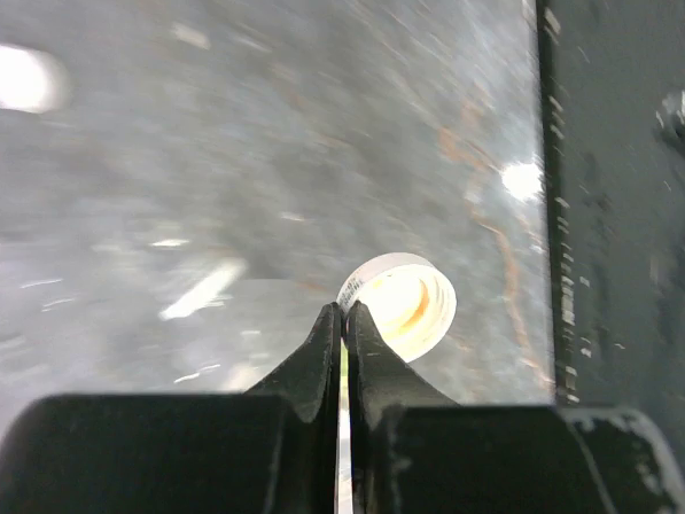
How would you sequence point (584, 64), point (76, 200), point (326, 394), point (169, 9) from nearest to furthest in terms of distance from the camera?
point (326, 394) → point (584, 64) → point (169, 9) → point (76, 200)

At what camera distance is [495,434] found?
0.032 meters

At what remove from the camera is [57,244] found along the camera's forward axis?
11.32 inches

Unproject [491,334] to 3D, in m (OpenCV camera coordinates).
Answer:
(0.081, 0.042, 0.242)

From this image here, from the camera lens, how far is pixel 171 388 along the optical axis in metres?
0.320

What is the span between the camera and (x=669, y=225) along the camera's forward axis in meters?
0.196

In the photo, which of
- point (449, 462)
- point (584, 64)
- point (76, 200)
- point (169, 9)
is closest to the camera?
point (449, 462)

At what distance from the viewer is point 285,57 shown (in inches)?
8.14

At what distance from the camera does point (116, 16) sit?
8.55 inches

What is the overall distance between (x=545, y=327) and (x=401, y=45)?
0.517 ft

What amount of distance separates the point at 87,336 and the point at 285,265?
0.167 metres

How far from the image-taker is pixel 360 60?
20.0 cm

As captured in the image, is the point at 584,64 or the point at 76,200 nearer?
the point at 584,64

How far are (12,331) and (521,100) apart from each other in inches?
14.64

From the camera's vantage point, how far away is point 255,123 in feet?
0.733

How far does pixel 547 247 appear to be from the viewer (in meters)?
0.215

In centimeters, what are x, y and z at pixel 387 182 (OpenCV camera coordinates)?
(2.2, -3.6, 22.1)

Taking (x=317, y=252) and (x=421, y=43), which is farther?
(x=317, y=252)

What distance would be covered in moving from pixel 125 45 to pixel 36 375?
0.879ft

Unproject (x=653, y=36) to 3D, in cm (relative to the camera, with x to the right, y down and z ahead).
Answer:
(12.1, -8.6, 17.0)

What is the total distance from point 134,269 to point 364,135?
0.168 m

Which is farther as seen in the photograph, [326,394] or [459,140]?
[459,140]

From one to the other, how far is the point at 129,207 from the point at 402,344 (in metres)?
0.188
